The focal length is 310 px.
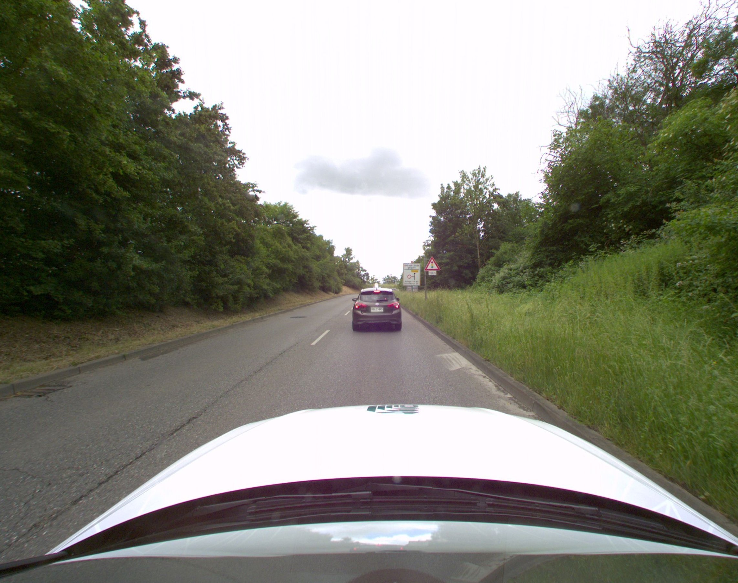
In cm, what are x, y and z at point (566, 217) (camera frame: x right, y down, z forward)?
(1129, -413, 1710)

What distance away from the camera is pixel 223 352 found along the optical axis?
780 centimetres

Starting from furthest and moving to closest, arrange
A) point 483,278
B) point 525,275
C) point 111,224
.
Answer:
point 483,278, point 525,275, point 111,224

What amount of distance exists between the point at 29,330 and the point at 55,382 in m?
3.23

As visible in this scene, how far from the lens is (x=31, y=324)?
7.72 m

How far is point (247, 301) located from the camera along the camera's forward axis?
19.3 metres

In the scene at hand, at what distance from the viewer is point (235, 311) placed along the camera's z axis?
642 inches

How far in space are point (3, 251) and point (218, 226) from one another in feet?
18.4

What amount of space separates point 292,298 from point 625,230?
24463mm

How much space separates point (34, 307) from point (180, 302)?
538cm

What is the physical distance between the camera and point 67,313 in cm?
874

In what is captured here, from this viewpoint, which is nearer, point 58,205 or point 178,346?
point 58,205

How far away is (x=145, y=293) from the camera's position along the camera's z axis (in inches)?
392

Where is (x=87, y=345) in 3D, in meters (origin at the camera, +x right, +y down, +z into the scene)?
(-6.60, 1.25, 7.89)

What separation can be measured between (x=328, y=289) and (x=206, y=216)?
120ft

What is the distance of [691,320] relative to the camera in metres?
4.78

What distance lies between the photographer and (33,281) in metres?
7.89

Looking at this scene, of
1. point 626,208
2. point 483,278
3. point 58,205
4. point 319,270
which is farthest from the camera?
point 319,270

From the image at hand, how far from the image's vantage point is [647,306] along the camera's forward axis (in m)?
5.97

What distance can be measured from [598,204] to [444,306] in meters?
10.6

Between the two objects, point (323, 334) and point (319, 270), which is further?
point (319, 270)

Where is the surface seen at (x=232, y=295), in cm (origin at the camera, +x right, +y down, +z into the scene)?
(-684, 21, 1644)

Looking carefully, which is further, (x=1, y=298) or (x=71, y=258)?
(x=71, y=258)
